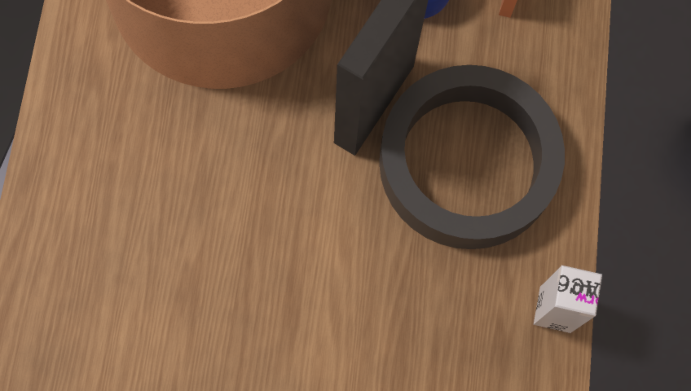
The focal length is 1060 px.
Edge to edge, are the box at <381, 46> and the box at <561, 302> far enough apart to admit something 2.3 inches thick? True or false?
True.
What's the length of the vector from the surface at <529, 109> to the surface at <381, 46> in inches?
5.0 inches.
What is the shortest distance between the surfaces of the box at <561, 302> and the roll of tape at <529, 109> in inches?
1.2 inches.
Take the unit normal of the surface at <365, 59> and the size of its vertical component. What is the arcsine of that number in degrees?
90 deg.
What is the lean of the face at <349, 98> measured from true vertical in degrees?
0 deg.
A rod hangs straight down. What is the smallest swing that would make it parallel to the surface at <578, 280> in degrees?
90 deg.
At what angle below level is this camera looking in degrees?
74 deg.
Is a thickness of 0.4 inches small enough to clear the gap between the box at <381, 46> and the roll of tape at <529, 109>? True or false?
False.
